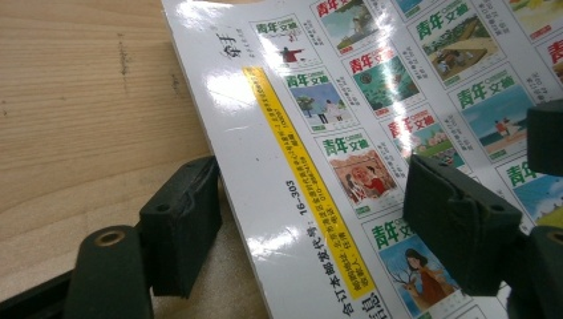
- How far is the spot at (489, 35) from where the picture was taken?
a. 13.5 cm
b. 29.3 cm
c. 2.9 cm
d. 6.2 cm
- a. 13.5 cm
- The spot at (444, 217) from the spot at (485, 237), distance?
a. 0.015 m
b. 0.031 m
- a. 0.015 m
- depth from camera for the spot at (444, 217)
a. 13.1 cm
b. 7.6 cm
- b. 7.6 cm
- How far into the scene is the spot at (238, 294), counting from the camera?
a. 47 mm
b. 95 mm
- b. 95 mm
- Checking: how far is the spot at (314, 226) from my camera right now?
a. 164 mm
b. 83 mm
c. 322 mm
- b. 83 mm
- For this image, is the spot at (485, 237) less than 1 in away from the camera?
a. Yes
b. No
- b. No
